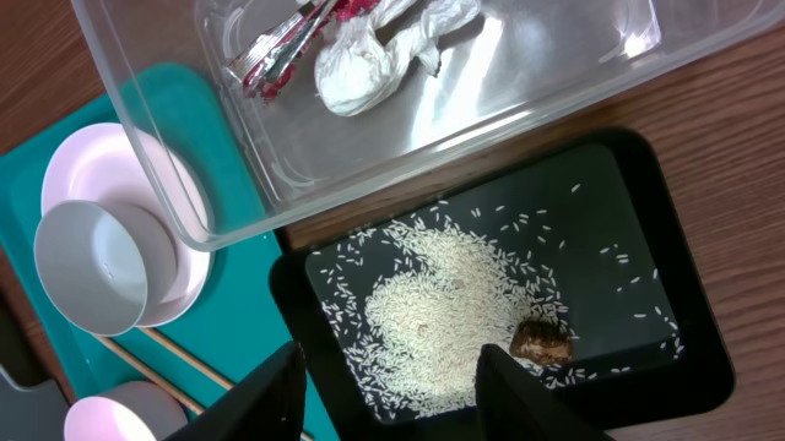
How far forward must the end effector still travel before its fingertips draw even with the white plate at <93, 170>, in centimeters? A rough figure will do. 28 cm.
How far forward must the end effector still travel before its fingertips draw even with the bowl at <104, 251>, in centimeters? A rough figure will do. 26 cm.
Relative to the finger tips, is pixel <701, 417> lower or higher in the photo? Lower.
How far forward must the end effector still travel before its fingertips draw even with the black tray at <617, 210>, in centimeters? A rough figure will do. 17 cm.
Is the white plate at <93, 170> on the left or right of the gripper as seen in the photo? Left.
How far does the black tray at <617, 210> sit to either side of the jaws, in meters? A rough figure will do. 0.15 m to the right.
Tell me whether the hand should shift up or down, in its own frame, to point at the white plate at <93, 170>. Down.
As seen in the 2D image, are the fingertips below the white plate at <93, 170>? Yes.
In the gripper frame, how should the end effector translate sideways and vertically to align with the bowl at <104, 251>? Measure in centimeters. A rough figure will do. 28 cm to the left, 12 cm down.
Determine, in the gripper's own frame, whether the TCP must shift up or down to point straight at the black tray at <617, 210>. Down.
